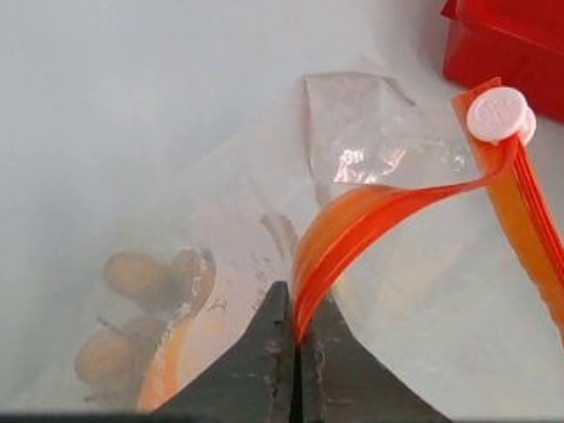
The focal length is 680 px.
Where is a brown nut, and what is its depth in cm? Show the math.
Pixel: (135, 275)
Opposite edges: (131, 299), (156, 261)
Size in the image = √((156 − 131)² + (299 − 261)²) = 45 px
Real size ≈ 2.3 cm
Depth = focal length × real size ÷ size in the image = 680 × 2.3 ÷ 45 = 34.8 cm
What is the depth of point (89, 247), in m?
0.37
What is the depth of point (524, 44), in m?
0.43
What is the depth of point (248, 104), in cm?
44.2
